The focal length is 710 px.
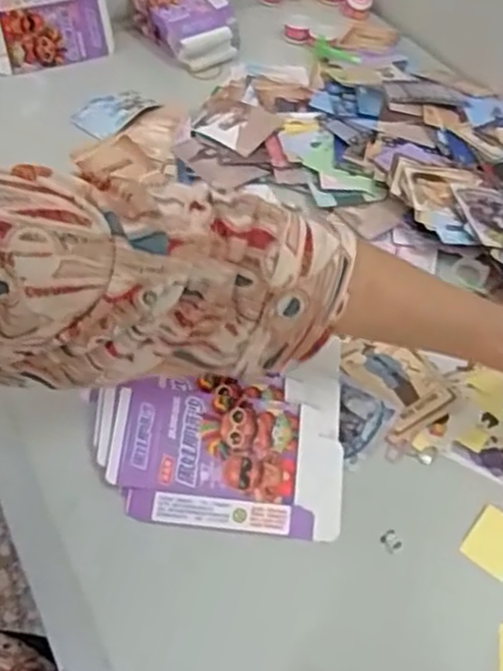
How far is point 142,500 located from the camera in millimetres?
453

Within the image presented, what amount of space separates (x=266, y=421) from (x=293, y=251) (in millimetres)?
144

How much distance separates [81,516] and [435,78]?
0.606m

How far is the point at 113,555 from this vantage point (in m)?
0.460

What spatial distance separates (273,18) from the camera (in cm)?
86.0

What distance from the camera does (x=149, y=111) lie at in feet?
2.326

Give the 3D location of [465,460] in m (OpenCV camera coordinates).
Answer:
(0.147, 0.085, 0.491)

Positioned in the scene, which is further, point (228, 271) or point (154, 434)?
point (154, 434)

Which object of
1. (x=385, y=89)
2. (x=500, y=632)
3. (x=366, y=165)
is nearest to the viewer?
(x=500, y=632)

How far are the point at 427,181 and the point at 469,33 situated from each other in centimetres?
36.1

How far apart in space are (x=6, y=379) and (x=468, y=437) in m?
0.305

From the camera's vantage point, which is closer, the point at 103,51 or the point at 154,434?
the point at 154,434

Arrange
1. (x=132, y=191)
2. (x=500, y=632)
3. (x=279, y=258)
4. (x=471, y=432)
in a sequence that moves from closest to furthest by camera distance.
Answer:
1. (x=132, y=191)
2. (x=279, y=258)
3. (x=500, y=632)
4. (x=471, y=432)

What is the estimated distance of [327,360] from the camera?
1.644ft

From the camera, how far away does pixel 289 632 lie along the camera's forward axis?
43.4cm

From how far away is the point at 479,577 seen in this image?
0.442 meters

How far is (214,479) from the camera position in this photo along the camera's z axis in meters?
0.458

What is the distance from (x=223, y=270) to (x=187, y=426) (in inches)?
5.63

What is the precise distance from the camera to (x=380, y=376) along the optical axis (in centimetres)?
52.6

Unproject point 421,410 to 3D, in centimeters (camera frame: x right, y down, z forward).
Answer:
(12.1, 5.2, 50.6)

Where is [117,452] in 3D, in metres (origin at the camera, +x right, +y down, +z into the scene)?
(-0.085, 0.074, 0.462)

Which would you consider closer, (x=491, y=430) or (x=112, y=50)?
(x=491, y=430)

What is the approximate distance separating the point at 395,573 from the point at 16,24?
64.8 centimetres
